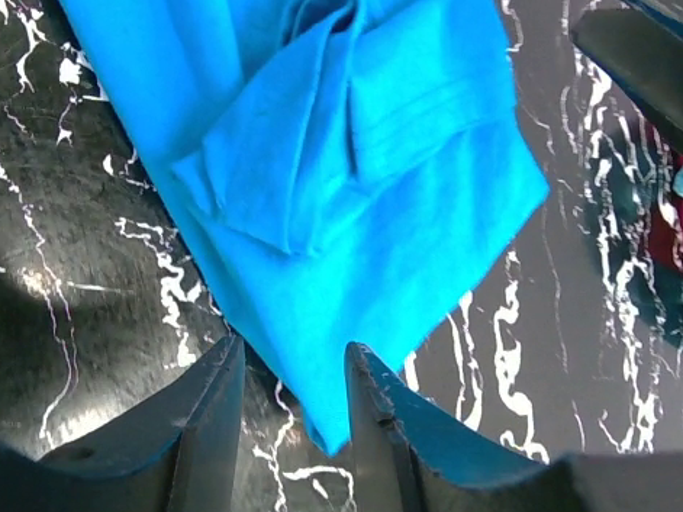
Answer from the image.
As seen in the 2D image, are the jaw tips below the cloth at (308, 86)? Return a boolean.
True
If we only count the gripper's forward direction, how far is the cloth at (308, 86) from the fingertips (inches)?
3.3 inches
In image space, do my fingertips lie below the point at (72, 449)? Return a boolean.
False
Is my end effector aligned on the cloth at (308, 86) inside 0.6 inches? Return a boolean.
False
